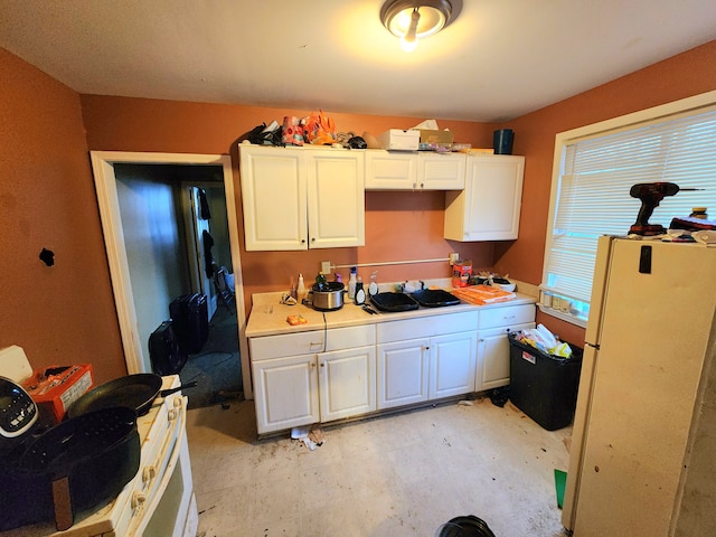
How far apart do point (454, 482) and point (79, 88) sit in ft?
11.4

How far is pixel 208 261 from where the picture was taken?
15.8 feet

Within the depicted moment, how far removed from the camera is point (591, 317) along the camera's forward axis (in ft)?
4.37

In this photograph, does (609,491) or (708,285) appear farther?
(609,491)

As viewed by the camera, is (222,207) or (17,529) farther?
(222,207)

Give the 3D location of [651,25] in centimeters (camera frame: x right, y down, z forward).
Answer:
(133, -110, 130)

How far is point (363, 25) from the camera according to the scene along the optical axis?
1.29 m

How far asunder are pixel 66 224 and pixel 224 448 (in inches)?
69.9

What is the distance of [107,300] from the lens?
2.13m

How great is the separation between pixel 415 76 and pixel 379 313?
1593 millimetres

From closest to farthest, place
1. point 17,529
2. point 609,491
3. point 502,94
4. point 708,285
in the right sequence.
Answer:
point 17,529
point 708,285
point 609,491
point 502,94

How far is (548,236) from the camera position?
2.39 m

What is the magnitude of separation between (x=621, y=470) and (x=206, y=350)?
12.3 ft

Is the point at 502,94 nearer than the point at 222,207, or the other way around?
the point at 502,94

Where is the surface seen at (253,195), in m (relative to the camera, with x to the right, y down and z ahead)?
(-0.73, -0.51, 2.02)

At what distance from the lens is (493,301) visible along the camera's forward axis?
2.39m

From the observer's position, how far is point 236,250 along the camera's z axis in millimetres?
2342

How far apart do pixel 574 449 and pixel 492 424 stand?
91 centimetres

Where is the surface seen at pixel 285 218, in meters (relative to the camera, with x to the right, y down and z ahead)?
(-0.53, -0.36, 2.11)

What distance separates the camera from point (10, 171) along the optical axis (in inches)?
54.9

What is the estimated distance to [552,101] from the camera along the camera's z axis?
2.21 meters

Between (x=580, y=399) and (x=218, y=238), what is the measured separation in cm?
607

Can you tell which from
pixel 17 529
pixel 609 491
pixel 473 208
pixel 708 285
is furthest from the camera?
pixel 473 208
